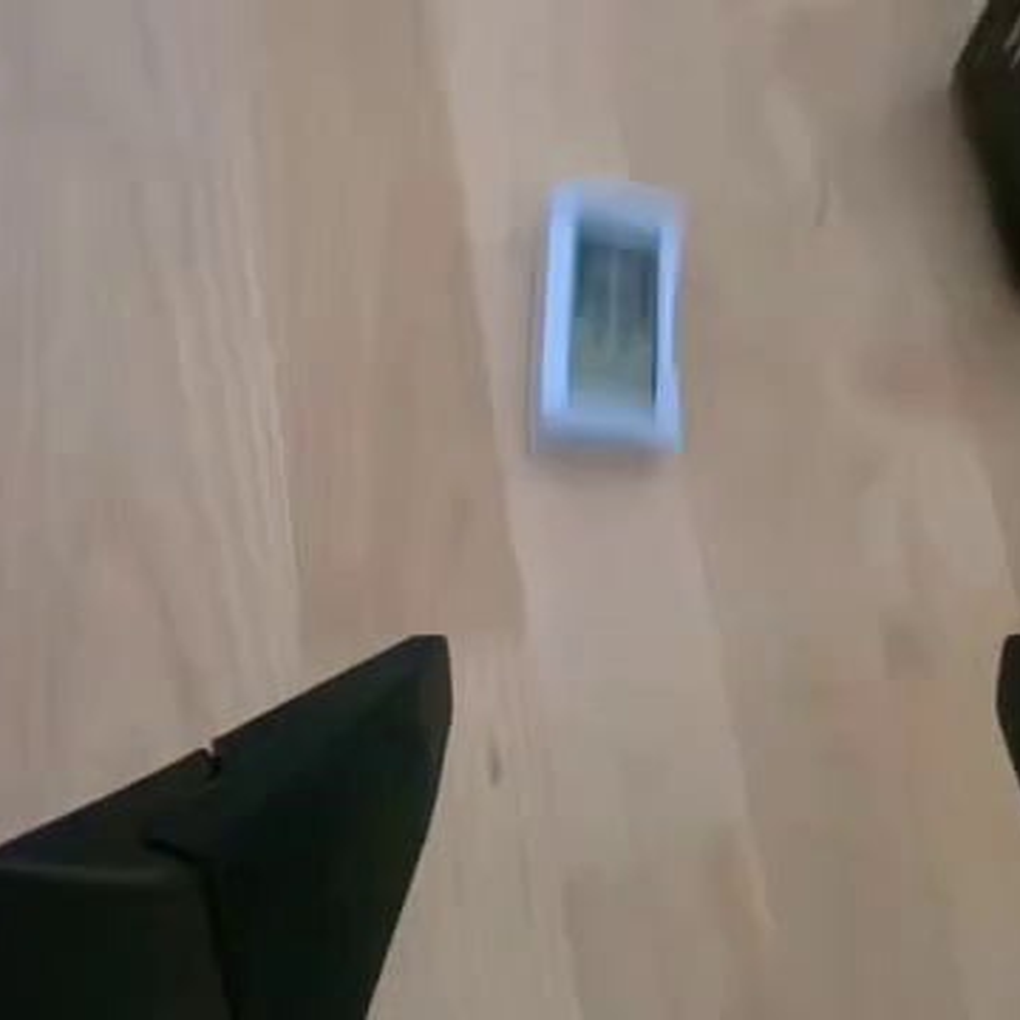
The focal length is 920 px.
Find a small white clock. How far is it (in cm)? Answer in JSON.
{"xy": [607, 369], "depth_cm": 21.7}
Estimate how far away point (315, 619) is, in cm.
19.5
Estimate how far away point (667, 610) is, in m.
0.223
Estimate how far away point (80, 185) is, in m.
0.199
